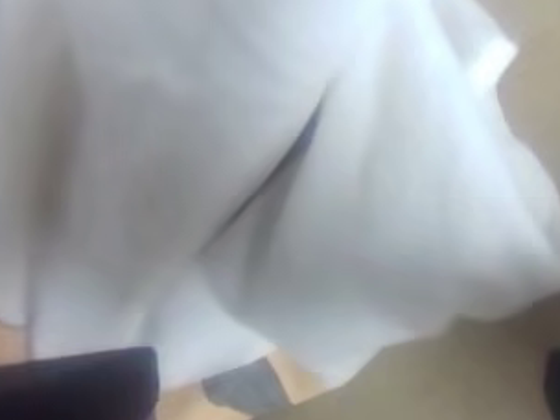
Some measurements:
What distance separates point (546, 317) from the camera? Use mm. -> Roughly 119 mm
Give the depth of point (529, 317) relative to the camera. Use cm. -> Roughly 12.2 cm
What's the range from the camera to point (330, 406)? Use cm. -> Roughly 16.5 cm
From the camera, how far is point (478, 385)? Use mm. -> Roughly 130 mm
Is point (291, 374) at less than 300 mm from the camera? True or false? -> True
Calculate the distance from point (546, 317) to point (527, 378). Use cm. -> Roughly 1.4 cm
